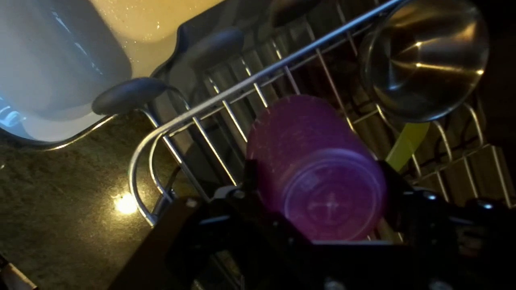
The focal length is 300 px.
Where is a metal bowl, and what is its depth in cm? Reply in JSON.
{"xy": [431, 60], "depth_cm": 23.8}
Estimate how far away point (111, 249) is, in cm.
34.7
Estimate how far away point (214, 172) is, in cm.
29.8
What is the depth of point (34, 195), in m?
0.318
